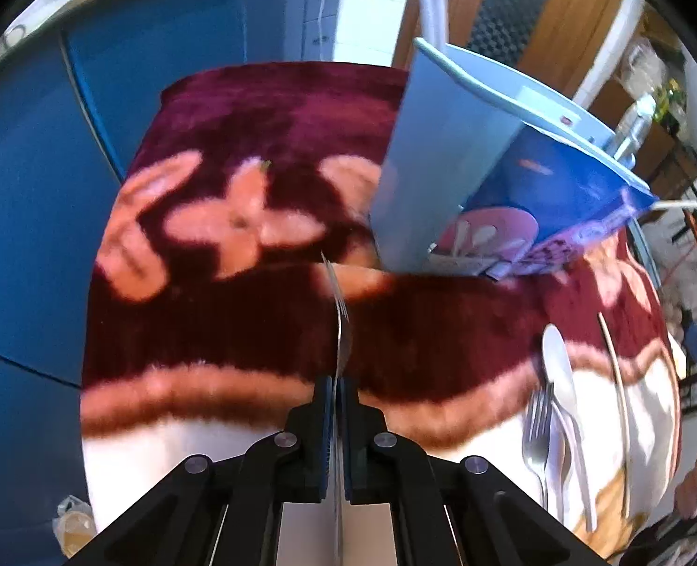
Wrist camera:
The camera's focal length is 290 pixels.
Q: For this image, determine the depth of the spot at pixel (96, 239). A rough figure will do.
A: Roughly 38 cm.
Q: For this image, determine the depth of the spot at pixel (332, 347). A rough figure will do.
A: Roughly 14 cm.
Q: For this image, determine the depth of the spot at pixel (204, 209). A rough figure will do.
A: Roughly 17 cm.
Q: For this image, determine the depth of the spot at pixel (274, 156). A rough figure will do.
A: Roughly 19 cm.
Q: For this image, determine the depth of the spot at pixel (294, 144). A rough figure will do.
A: Roughly 20 cm.
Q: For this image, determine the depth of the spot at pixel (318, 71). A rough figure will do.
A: Roughly 28 cm.
